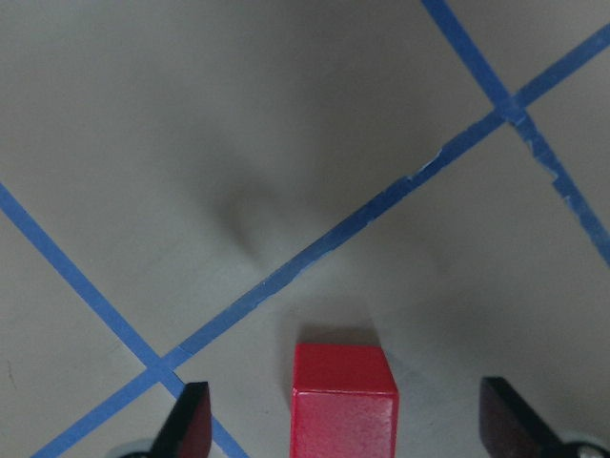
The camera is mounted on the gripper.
Prompt: Camera-to-point at (34, 25) range? I need it in metres. A rough figure will do.
Response: Around 0.21 metres.

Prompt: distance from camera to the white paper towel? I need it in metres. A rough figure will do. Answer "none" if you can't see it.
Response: none

Prompt: Looking at this photo, what's the depth of the red block? I need it in metres. A rough figure will do. Answer "none" if you can't see it.
Response: 0.19 metres.

